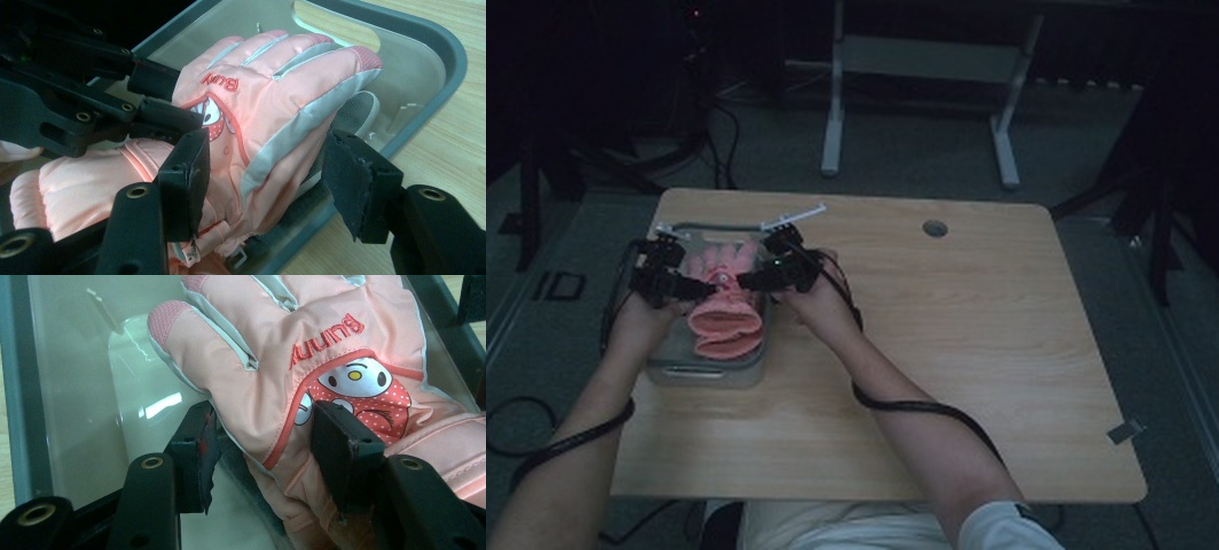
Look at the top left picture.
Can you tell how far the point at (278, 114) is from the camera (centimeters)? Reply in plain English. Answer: The point at (278, 114) appears at a camera distance of 10.4cm.
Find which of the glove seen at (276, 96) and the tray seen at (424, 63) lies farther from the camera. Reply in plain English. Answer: Seen from the camera, of the glove seen at (276, 96) and the tray seen at (424, 63) the further one is the tray.
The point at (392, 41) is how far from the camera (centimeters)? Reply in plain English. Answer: The z-distance from the camera to the point at (392, 41) is 16.0cm.
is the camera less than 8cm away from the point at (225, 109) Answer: no
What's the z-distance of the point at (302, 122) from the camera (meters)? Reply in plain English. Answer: In camera coordinates, the point at (302, 122) has a depth of 0.105m.
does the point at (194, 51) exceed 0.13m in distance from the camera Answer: yes
